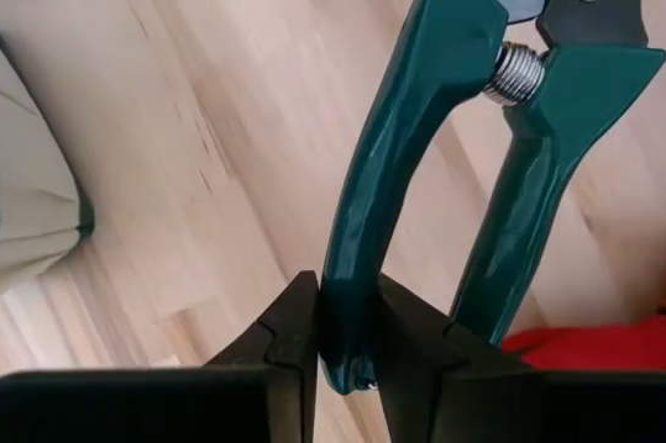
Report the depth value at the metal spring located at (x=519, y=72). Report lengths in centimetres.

8cm.

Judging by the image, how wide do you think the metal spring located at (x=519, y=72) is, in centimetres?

About 1cm.

